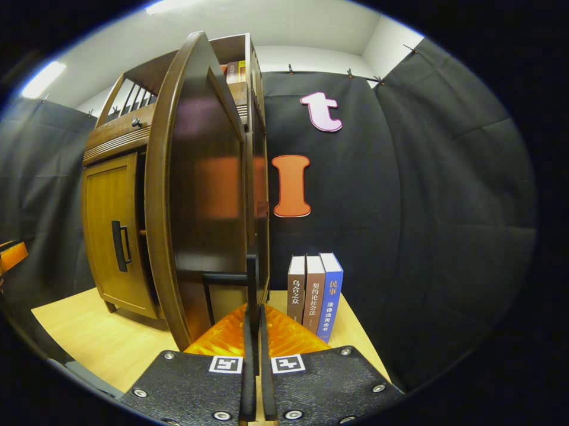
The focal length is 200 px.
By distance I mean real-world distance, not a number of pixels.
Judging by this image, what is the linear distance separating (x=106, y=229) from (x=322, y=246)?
0.84 m

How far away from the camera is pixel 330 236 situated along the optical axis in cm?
84.9

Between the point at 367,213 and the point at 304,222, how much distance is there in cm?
30.6

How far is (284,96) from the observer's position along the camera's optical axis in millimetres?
821

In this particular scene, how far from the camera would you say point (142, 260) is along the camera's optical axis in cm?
36.9

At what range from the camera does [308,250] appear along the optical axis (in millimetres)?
855

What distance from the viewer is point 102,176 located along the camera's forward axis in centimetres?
34.2

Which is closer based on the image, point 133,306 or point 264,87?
point 133,306

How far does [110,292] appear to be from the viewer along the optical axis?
0.37 m

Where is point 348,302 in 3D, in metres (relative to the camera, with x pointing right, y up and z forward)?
(0.355, -0.516, 0.856)

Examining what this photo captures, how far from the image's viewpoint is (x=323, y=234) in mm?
849

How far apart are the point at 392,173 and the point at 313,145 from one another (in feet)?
1.37

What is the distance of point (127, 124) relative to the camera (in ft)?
1.10

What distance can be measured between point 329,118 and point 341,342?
103.6 cm

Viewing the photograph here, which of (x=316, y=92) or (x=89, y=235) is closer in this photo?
(x=89, y=235)

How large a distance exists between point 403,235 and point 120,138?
3.943ft

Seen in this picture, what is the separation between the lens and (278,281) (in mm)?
866

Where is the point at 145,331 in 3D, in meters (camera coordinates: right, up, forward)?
(-0.436, -0.455, 0.381)

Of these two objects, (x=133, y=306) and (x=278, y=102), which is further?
(x=278, y=102)

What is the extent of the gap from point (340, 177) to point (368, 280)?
591mm

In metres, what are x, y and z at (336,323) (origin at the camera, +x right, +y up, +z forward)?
(0.199, -0.422, 0.534)
